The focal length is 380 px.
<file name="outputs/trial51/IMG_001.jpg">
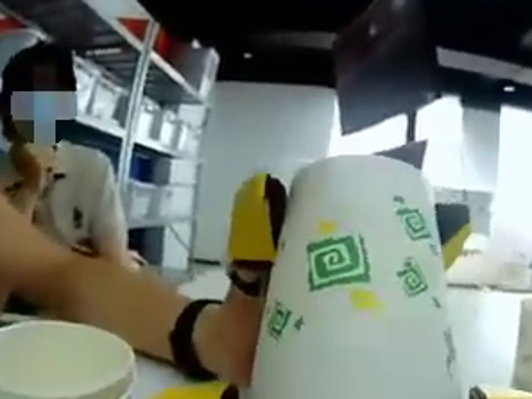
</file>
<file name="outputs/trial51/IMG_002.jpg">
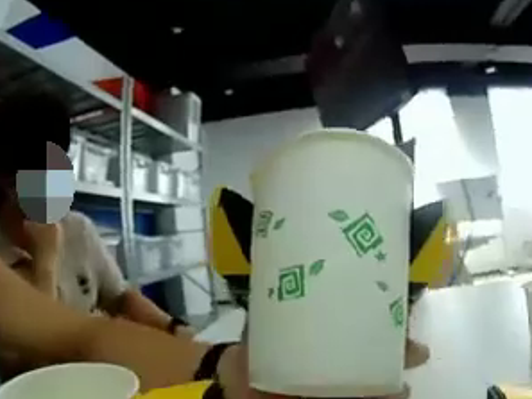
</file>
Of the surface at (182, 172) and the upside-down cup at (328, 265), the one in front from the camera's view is the upside-down cup at (328, 265).
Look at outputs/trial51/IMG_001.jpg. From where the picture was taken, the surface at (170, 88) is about 3.14 meters away.
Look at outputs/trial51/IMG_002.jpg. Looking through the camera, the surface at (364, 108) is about 0.94 meters away.
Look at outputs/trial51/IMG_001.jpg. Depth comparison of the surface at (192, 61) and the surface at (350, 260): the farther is the surface at (192, 61).
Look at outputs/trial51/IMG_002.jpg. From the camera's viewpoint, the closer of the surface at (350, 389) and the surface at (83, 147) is the surface at (350, 389).
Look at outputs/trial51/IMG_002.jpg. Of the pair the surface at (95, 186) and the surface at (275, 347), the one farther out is the surface at (95, 186).
